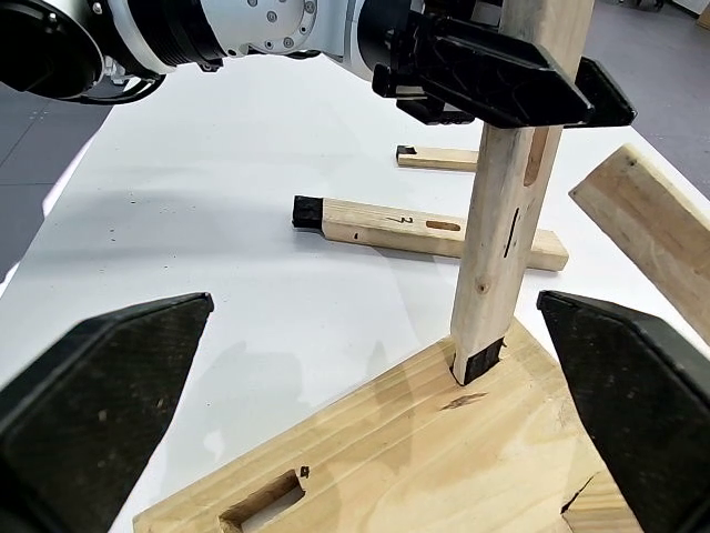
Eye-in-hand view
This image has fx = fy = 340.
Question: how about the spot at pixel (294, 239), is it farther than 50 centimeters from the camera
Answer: No

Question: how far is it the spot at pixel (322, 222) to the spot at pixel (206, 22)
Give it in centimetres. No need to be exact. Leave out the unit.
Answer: 15

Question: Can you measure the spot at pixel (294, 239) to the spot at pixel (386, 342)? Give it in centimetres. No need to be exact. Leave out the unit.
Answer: 13

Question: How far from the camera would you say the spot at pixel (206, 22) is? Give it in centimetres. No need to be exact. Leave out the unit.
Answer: 20

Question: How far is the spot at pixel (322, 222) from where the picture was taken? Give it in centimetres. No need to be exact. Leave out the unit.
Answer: 29

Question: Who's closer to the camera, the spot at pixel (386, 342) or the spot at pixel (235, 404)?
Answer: spot at pixel (235, 404)

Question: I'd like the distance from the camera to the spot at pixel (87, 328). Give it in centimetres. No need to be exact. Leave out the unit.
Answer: 6

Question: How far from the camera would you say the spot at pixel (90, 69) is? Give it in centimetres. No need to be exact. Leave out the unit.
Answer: 20

